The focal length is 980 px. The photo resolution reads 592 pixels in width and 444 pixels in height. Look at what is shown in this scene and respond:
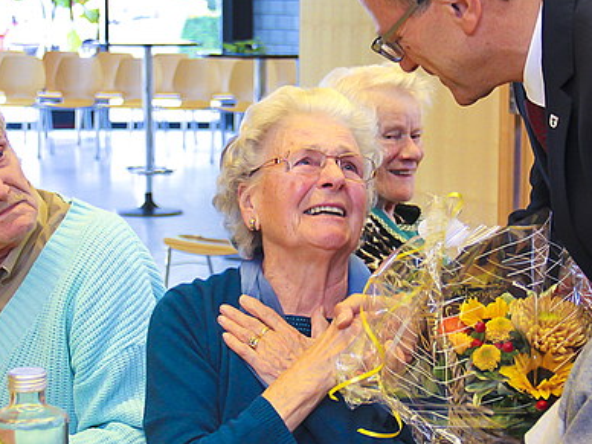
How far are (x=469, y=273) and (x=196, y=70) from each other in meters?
10.7

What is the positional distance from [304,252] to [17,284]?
2.17 feet

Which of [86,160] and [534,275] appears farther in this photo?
[86,160]

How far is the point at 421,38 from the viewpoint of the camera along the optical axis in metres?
1.79

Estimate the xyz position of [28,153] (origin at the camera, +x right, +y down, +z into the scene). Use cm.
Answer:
(-328, -84, 1189)

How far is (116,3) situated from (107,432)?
45.5 ft

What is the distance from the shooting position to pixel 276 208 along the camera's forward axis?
2054mm

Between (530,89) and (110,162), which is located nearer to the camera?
(530,89)

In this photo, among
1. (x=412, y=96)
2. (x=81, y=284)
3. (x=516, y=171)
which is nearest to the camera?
(x=81, y=284)

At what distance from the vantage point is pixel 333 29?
5.94m

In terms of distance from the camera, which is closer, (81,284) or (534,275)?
(534,275)

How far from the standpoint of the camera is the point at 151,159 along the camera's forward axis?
357 inches

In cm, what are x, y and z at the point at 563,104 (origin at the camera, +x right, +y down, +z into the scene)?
(46, -20, 166)

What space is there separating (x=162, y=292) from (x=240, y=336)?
1.50ft

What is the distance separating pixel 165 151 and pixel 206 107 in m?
1.23

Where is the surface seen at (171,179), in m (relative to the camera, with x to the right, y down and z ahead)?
(-1.34, -0.46, 10.47)

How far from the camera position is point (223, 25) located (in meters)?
15.3

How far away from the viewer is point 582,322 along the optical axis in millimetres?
1523

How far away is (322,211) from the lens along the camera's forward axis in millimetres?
2042

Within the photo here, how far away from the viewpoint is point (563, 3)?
166 centimetres

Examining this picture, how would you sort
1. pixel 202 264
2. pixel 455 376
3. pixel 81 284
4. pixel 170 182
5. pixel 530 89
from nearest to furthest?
pixel 455 376 → pixel 530 89 → pixel 81 284 → pixel 202 264 → pixel 170 182

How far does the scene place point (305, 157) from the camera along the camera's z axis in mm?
2090

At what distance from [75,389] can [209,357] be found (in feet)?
1.08
